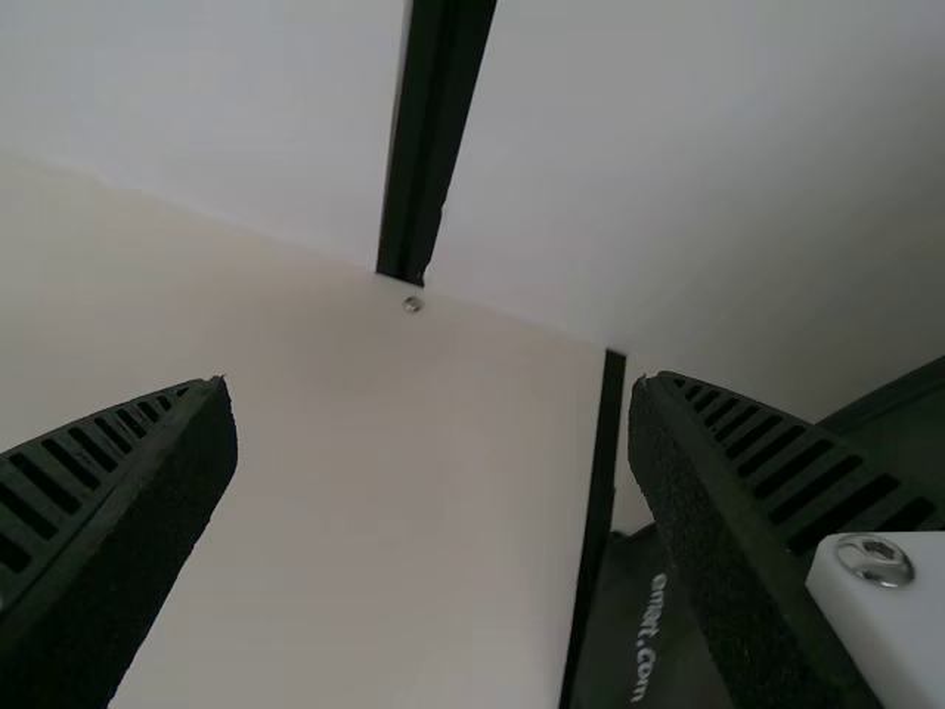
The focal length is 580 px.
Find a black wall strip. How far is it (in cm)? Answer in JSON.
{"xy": [448, 33], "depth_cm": 28.8}
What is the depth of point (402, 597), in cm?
34.5
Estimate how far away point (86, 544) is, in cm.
6.8
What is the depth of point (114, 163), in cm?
42.5
